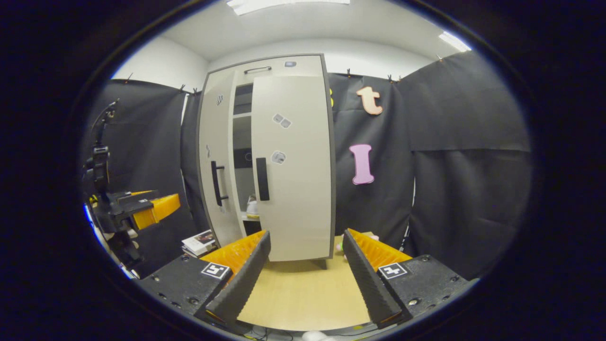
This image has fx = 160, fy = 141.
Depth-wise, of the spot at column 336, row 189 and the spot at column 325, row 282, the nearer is the spot at column 325, row 282.
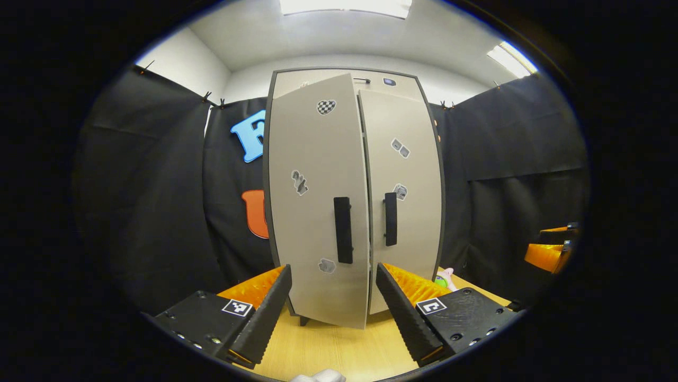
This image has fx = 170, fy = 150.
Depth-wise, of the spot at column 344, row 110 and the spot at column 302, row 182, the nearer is the spot at column 344, row 110.
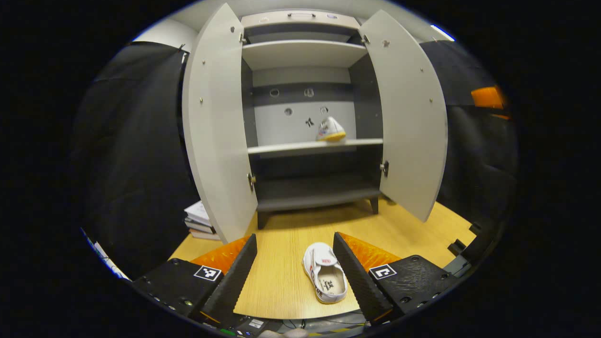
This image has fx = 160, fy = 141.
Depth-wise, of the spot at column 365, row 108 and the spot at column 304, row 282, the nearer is the spot at column 304, row 282.
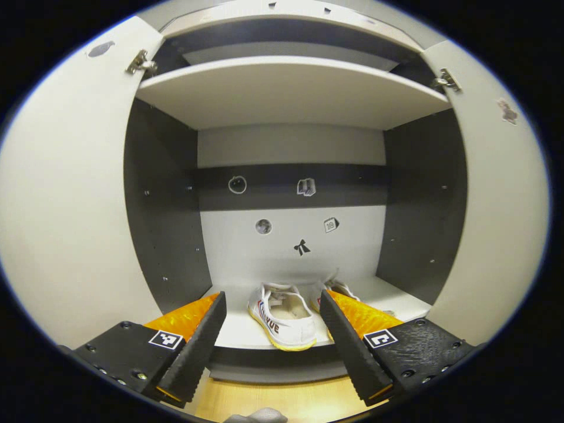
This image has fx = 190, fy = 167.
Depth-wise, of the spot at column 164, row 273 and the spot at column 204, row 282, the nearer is the spot at column 164, row 273.
